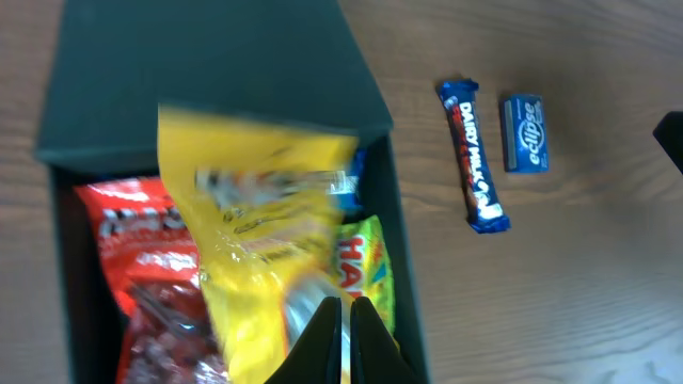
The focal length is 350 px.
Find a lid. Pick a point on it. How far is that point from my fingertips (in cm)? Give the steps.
Where the fingertips would meet: at (340, 315), depth ≈ 9.5 cm
Lid: at (254, 58), depth ≈ 24.2 cm
Ahead = object depth − fingertip depth = 24.2 − 9.5 = 14.7 cm
Right of the fingertips ≈ -6.2 cm
Down from the fingertips ≈ -12.8 cm
Straight-line distance = √(ahead² + right² + down²) = √(14.7² + (-6.2)² + (-12.8)²) = 20.5 cm
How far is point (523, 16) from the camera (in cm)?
38.6
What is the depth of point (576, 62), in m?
0.402
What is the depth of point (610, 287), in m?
0.380
